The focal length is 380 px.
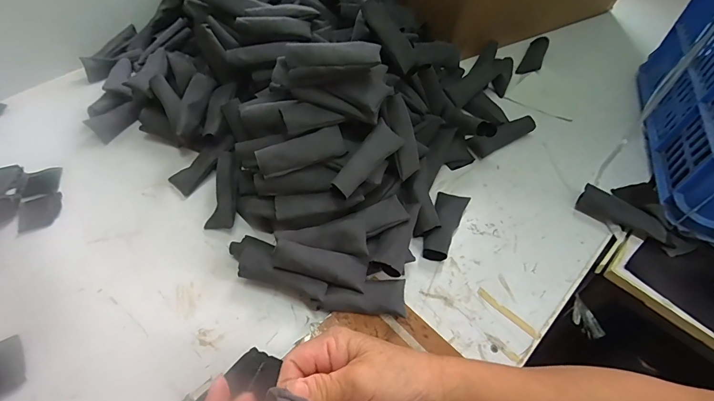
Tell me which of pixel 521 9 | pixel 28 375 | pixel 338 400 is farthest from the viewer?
pixel 521 9

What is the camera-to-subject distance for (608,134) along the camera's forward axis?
60.7cm

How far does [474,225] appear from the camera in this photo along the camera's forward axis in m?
0.50

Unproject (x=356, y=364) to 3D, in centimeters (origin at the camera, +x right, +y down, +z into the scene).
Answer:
(0.0, 11.2, 25.6)

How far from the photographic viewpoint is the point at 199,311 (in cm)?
43.0

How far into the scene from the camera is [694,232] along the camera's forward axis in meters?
0.47

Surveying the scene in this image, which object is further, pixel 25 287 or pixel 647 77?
pixel 647 77

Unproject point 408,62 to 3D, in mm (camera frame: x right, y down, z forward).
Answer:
(71, -190, 514)

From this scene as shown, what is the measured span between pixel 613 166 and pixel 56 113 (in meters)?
0.88

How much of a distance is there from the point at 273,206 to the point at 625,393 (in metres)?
0.37

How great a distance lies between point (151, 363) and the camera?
0.40 metres

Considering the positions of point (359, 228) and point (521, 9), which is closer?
point (359, 228)

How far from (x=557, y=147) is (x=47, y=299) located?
71.7cm

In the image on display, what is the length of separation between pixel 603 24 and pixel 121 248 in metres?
0.92

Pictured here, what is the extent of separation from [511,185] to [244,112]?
38.0cm

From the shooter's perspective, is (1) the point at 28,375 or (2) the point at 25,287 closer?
(1) the point at 28,375

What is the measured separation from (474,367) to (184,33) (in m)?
0.68

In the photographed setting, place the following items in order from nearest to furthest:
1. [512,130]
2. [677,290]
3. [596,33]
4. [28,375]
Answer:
[28,375] < [677,290] < [512,130] < [596,33]

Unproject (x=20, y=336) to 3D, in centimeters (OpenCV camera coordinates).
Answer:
(-36.8, 14.9, 41.0)

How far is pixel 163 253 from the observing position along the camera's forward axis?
47.4 centimetres

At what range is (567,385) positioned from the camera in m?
0.28

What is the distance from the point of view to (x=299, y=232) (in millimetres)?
433

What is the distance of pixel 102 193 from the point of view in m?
0.53
